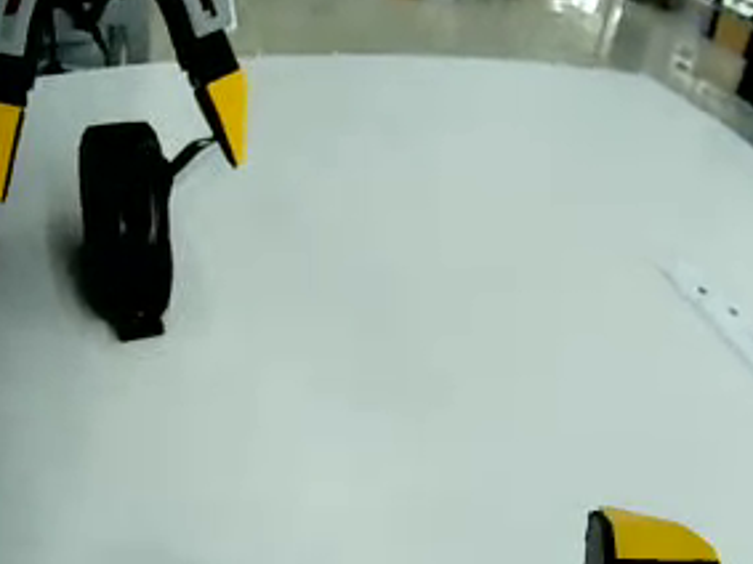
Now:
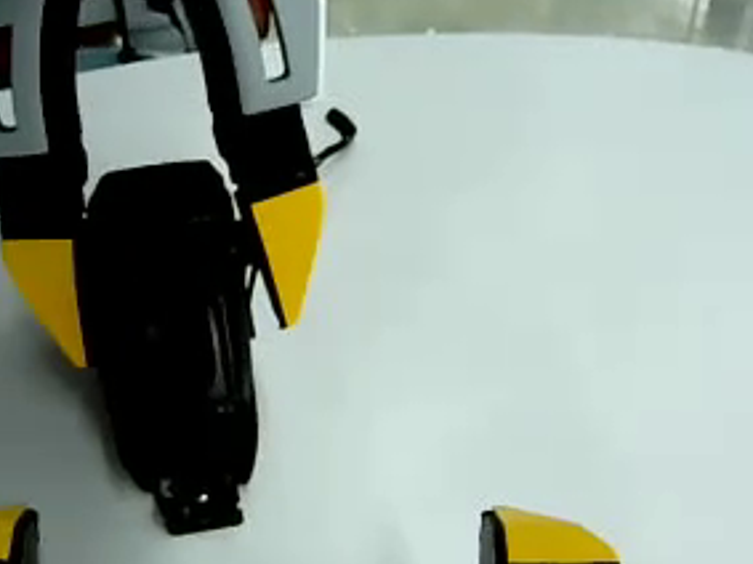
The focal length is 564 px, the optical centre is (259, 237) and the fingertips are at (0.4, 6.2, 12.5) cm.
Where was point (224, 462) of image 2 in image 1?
[152, 296]
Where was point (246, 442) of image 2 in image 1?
[166, 278]
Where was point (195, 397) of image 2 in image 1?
[138, 244]
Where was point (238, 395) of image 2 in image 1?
[163, 240]
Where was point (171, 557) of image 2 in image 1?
[114, 368]
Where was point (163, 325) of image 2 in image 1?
[127, 220]
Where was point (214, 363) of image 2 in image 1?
[151, 221]
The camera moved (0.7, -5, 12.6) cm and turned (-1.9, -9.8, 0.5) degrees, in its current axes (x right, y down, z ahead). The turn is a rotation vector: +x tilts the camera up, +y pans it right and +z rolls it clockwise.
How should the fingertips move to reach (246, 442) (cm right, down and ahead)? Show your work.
Match in image 1: (166, 278)
Lens distortion: small
Without the rotation = (166, 278) rotated by (1.9, 9.8, -0.5) degrees = (264, 259)
Parallax in y = 259 - 442 = -183 px
Pixels from centre = 259 - 237 = 22 px
Depth = (focal length * move down - pixels from centre * move ahead) / parallax = (564 * (-5) - 22 * 12.6) / (-183) = (-2820 - 277.2) / (-183) = -3097.2 / (-183) = 16.9 cm
Right of the camera ≈ -0.4 cm
Down from the camera ≈ 6.5 cm
From the fingertips = (right, down, depth) - fingertips = (-0.4, 6.5, 16.9) - (0.4, 6.2, 12.5) = (-0.8, 0.3, 4.4) cm
Would the fingertips close on that exact spot? no
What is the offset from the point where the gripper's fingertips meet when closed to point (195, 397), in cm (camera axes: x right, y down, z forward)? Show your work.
Match in image 1: (138, 244)
Lens distortion: small
Without the rotation = (138, 244) rotated by (1.9, 9.8, -0.5) degrees = (236, 226)
Parallax in y = 226 - 397 = -171 px
Pixels from centre = 226 - 237 = -11 px
Depth = (focal length * move down - pixels from centre * move ahead) / parallax = (564 * (-5) - (-11) * 12.6) / (-171) = (-2820 - (-138.6)) / (-171) = -2681.4 / (-171) = 15.7 cm
Right of the camera = (x - centre x) * depth / focal length = (195 - 259) * 15.7 / 564 = -1.8 cm
Down from the camera = (y - centre y) * depth / focal length = (397 - 237) * 15.7 / 564 = 4.5 cm
From the fingertips = (right, down, depth) - fingertips = (-1.8, 4.5, 15.7) - (0.4, 6.2, 12.5) = (-2.2, -1.7, 3.2) cm
Would the fingertips close on that exact spot? no
